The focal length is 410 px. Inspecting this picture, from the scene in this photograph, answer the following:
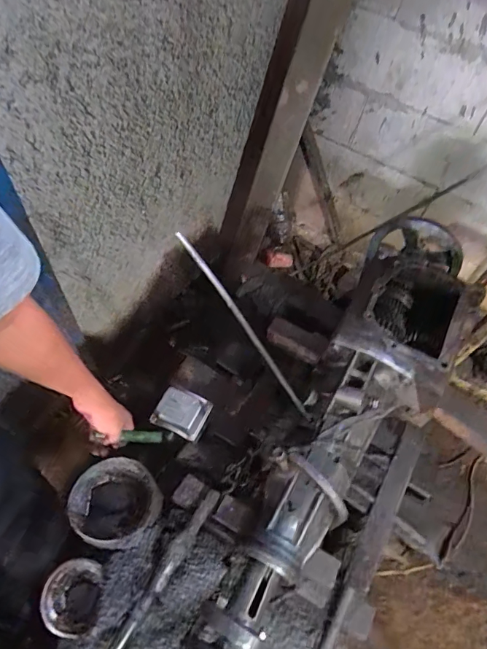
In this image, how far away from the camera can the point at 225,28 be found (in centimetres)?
108.3

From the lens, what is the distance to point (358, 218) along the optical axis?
1.608 metres

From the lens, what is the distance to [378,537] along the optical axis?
644 millimetres

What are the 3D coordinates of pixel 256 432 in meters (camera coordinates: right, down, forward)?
(0.038, 0.300, 1.155)

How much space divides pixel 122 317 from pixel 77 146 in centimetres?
61.9

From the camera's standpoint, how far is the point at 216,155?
1.346 meters

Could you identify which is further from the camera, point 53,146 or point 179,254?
point 179,254

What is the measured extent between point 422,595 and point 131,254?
49.38 inches

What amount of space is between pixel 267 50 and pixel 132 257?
758 mm

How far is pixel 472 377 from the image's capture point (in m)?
1.505

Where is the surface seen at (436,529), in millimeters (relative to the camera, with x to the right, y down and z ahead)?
(491, 521, 1056)

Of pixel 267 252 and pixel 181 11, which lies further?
pixel 267 252

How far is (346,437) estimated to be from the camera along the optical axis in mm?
557

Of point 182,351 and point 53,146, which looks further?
point 182,351

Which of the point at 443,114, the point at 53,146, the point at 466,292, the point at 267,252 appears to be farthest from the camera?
the point at 267,252

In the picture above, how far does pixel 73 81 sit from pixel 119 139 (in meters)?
0.180

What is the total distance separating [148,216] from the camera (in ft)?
4.025

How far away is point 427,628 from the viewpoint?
1.068 m

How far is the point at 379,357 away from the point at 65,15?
78.9 cm

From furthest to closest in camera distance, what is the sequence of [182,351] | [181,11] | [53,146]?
[182,351] > [181,11] > [53,146]

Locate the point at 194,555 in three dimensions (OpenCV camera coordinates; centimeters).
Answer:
(-11.0, 51.6, 92.8)

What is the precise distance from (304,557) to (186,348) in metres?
1.093

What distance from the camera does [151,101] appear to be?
1.005 metres
